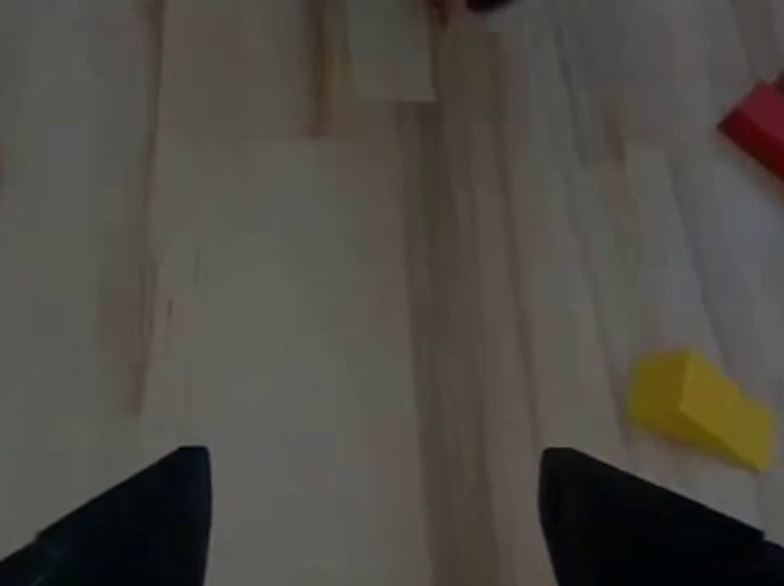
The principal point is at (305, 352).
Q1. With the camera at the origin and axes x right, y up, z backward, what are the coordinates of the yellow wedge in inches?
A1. (6.1, -0.8, -11.7)

